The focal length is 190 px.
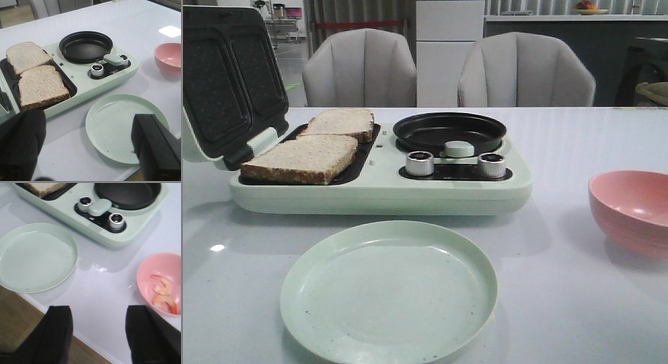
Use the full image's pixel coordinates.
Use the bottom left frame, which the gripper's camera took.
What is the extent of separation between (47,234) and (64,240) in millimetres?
46

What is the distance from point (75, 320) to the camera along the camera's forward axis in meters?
0.359

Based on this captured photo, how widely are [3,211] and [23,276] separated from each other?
217mm

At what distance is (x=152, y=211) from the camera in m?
0.429

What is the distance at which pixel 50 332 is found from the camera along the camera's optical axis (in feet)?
0.311

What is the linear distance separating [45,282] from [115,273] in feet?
0.504

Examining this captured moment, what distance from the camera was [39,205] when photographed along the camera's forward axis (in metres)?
0.461

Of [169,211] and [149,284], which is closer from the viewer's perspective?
[149,284]

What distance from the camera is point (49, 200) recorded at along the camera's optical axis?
1.431ft

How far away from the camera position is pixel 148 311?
0.101 m

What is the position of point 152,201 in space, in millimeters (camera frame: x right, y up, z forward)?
(146, 167, 430)

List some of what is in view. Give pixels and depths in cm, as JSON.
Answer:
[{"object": "pink bowl", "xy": [172, 283], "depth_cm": 39.2}, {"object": "shrimp", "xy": [163, 294], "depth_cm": 37.8}]

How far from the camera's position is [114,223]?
38.1 centimetres

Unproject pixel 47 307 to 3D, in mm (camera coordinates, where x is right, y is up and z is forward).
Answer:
(-84, -66, 368)

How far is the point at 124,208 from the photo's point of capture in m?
0.423

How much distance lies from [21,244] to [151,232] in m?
0.322

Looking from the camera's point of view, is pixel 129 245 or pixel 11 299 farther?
pixel 11 299
